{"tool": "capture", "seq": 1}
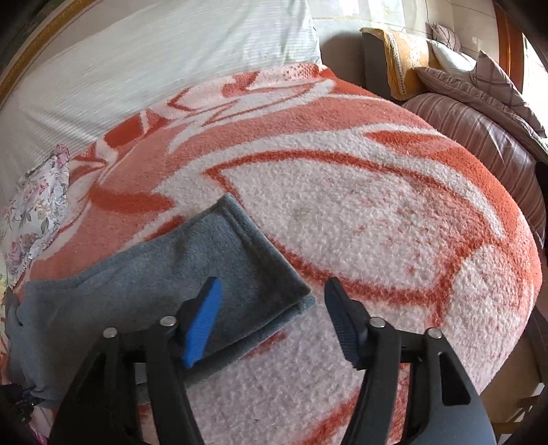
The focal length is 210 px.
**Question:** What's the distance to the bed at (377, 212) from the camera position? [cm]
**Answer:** 17.7

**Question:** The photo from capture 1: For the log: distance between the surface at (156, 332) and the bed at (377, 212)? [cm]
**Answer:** 18.8

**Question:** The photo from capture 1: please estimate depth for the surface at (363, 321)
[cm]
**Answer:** 7.5

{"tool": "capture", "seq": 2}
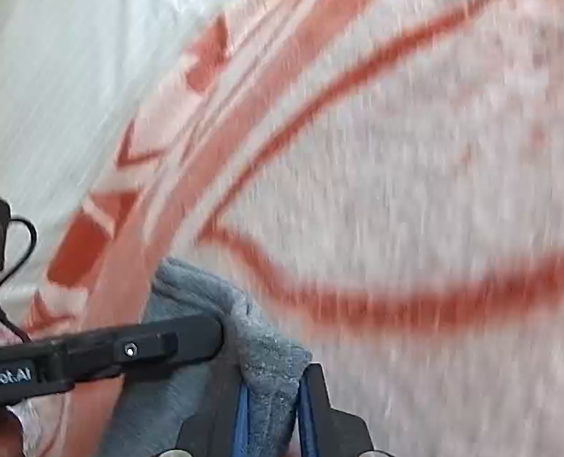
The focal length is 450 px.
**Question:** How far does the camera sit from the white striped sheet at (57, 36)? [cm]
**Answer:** 51.9

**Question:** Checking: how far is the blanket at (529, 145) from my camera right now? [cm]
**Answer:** 11.6

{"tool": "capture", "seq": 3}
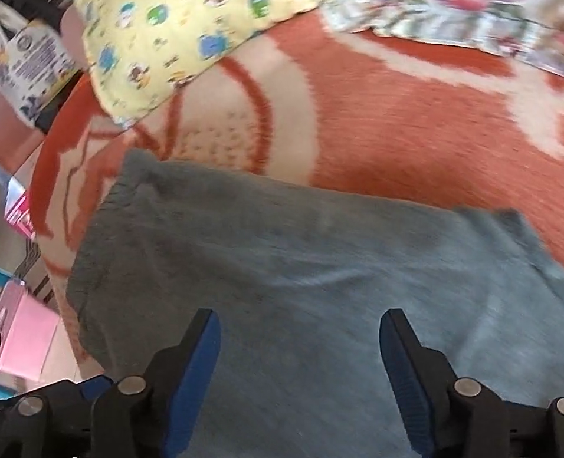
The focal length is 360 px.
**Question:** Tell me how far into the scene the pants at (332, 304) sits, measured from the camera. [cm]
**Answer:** 18.3

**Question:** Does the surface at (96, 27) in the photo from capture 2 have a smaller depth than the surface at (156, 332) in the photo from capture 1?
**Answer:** no

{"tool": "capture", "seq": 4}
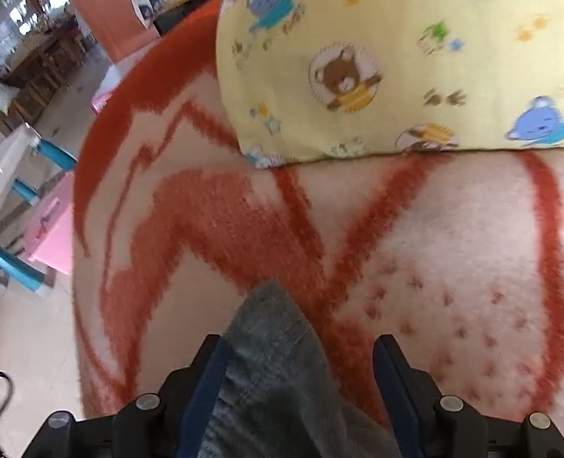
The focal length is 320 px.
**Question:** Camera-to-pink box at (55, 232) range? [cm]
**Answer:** 98.7

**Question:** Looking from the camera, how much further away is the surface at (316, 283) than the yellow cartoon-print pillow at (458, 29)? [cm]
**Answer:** 6.6

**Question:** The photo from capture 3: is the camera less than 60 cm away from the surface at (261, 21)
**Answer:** yes

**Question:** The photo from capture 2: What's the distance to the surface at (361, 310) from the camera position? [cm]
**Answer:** 14.2

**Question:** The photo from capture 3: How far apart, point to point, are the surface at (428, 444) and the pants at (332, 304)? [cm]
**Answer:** 11.8

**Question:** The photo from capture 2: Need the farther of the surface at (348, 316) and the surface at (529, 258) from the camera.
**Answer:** surface at (348, 316)

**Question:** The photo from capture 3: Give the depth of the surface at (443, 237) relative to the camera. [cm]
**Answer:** 16.9

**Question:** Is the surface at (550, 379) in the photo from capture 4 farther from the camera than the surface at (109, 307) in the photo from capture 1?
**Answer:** no

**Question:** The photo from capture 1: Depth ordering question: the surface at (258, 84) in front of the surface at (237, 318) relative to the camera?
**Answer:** no

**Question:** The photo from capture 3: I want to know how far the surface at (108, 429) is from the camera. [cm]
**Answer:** 6.1

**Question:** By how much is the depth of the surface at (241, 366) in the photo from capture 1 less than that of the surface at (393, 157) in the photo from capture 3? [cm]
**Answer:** 12.5

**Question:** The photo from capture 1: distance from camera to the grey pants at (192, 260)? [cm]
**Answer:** 16.9

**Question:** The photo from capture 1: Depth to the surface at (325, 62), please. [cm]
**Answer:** 66.1

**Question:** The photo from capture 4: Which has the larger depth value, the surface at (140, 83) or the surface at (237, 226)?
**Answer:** surface at (140, 83)

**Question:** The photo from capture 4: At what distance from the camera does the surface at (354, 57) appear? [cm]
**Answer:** 11.4

